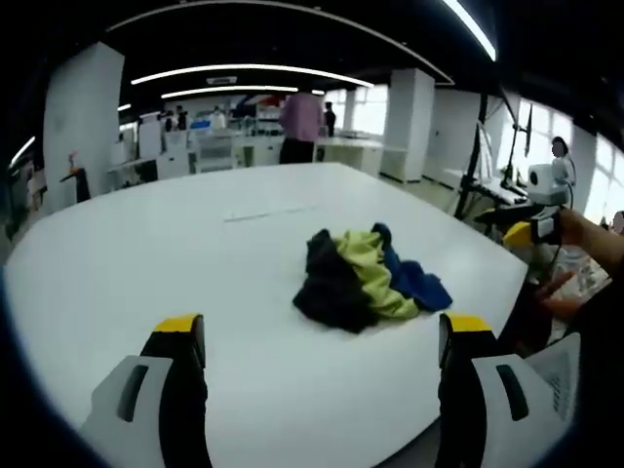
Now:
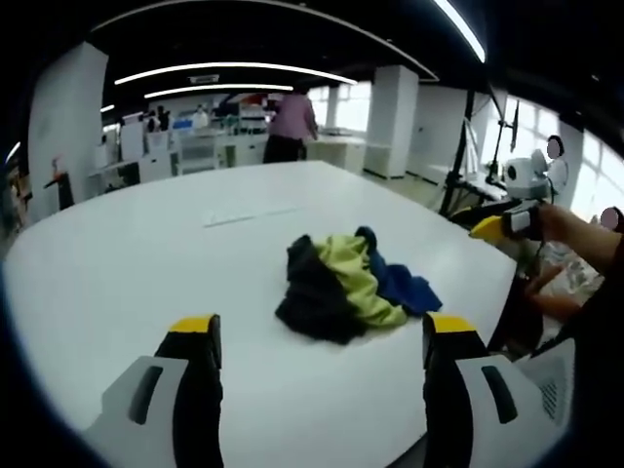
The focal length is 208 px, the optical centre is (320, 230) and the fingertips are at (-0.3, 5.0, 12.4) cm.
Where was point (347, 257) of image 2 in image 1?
[363, 251]
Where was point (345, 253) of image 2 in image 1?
[361, 247]
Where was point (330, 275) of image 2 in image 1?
[346, 267]
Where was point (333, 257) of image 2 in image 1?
[350, 250]
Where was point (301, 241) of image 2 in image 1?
[320, 235]
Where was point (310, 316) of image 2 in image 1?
[326, 305]
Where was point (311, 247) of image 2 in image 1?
[329, 241]
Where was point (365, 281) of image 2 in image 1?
[379, 273]
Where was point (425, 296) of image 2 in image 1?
[437, 292]
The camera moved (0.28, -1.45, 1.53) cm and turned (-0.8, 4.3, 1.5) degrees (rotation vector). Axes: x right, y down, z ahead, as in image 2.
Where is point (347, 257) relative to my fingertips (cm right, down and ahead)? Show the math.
Same point in image 1: (363, 251)
Lens distortion: too large to triangulate
Depth ≈ 29.8 cm
Right of the camera = (x - centre x) * depth / focal length = (347 - 320) * 29.8 / 208 = 3.9 cm
Down from the camera = (y - centre y) * depth / focal length = (257 - 230) * 29.8 / 208 = 3.9 cm
Offset = (right, down, depth) - fingertips = (3.9, 3.9, 29.8) - (-0.3, 5.0, 12.4) = (4.2, -1.1, 17.4) cm
Would closing now pinch that exact spot? no
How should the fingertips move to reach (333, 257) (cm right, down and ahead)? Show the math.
Same point in image 1: (350, 250)
Lens distortion: small
Without the rotation = (350, 250) rotated by (0.8, -4.3, -1.5) degrees = (335, 246)
Shift in y = 246 - 257 = -11 px
Pixels from centre = 246 - 230 = 16 px
Depth = (focal length * move down - pixels from centre * move ahead) / shift = (208 * (-1.45) - 16 * 1.53) / (-11) = (-301.6 - 24.48) / (-11) = -326.08 / (-11) = 29.6 cm
Right of the camera ≈ 2.0 cm
Down from the camera ≈ 3.9 cm
Offset = (right, down, depth) - fingertips = (2.0, 3.9, 29.6) - (-0.3, 5.0, 12.4) = (2.3, -1.1, 17.2) cm
Would closing now pinch that exact spot? no
